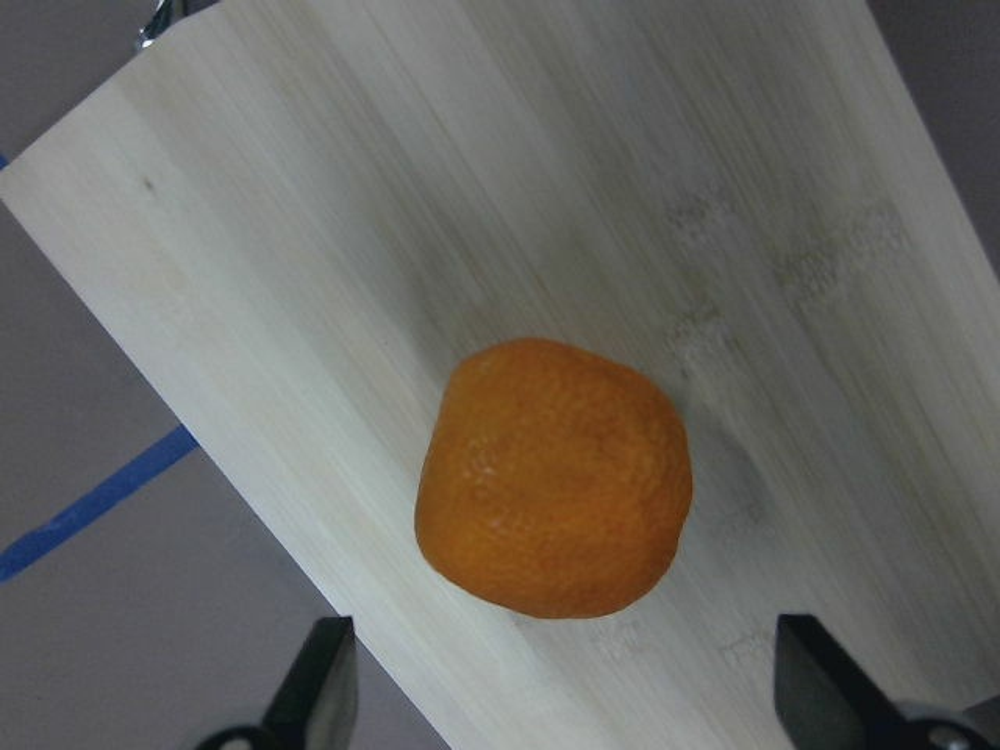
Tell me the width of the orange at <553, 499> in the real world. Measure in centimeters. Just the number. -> 7
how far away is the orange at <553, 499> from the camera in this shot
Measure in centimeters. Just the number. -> 17
